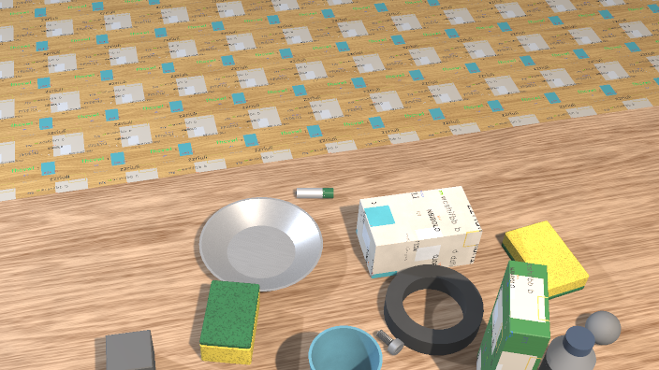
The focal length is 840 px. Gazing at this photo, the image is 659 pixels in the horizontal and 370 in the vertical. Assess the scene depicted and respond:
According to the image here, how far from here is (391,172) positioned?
1176 mm

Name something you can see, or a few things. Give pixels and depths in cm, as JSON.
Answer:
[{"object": "bottle", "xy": [565, 368], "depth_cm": 88.0}, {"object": "box", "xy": [417, 231], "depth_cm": 101.6}]

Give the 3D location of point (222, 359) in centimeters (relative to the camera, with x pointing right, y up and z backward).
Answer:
(-12.1, -19.7, -94.0)

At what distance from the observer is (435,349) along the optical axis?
96.2 centimetres

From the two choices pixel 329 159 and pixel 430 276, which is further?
pixel 329 159

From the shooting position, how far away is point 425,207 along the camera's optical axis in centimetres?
104.4

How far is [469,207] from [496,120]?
1.220 meters

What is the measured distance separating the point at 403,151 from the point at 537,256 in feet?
0.849

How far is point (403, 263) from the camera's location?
40.71 inches

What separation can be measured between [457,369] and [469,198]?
274 millimetres

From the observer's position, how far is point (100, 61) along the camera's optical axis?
2313 mm

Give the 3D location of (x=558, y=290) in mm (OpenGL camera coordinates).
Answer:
(278, -128, -1025)

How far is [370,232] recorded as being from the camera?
101.8cm

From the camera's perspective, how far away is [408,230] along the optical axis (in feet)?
3.335

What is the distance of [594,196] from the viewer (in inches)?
45.83

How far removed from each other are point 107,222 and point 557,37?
1.773m
